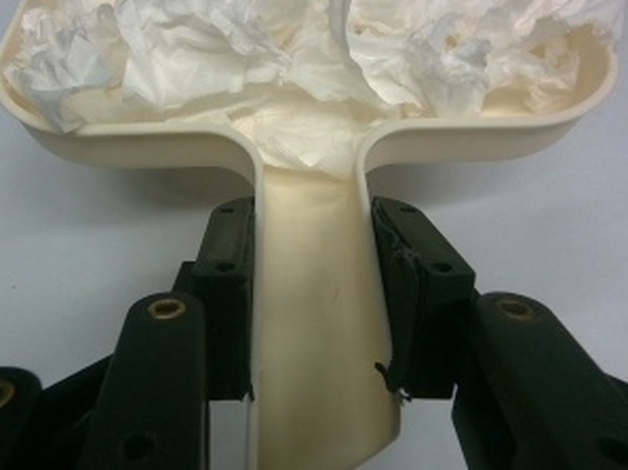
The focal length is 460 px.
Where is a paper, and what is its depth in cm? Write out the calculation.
Position in the image: (298, 55)
Opposite edges: (5, 72), (576, 72)
Size in the image = 576 - 5 = 571 px
Actual size: about 13.7 cm
Distance = focal length * actual size / size in the image = 460 * 13.7 / 571 = 11.0 cm
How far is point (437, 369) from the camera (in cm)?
7.6
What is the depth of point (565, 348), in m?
0.061
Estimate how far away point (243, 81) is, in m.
0.107
